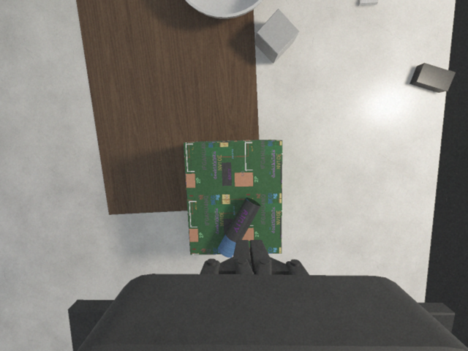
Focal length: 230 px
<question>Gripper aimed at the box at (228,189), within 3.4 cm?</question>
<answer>Yes.</answer>
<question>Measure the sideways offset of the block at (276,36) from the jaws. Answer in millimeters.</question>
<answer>Right 42 mm.</answer>
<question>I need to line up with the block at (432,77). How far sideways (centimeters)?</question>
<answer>Right 25.5 cm.</answer>
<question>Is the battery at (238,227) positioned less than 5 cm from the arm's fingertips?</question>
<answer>No.</answer>
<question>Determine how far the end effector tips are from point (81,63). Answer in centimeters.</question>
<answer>35.6 cm.</answer>
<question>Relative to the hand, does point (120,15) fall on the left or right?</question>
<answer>Left.</answer>
